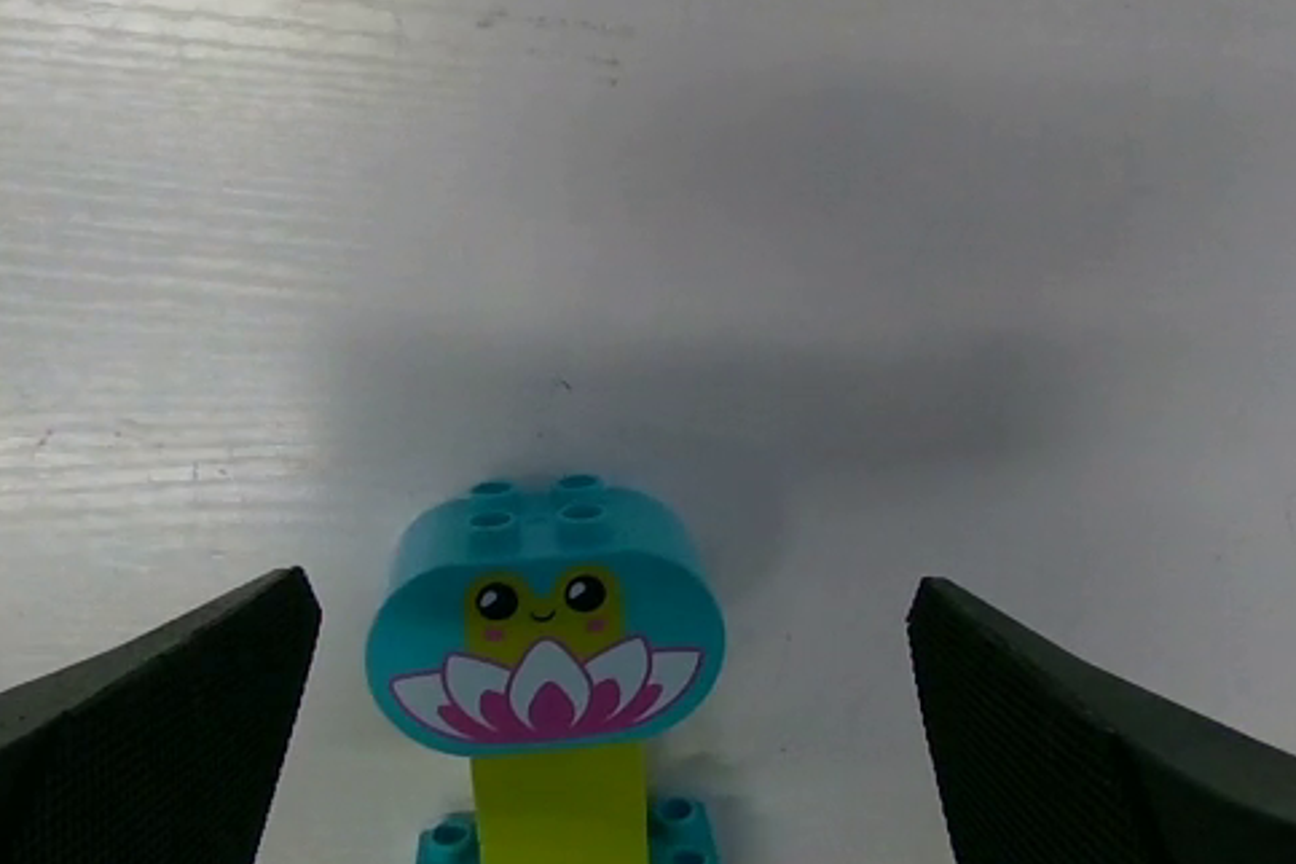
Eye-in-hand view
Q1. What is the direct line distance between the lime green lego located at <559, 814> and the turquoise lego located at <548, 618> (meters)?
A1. 0.041 meters.

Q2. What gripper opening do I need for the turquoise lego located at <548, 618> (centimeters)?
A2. 5.9 centimeters.

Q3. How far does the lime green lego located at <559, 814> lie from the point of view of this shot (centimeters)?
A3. 19.5 centimeters.

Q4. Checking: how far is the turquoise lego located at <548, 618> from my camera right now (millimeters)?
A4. 180 millimeters.

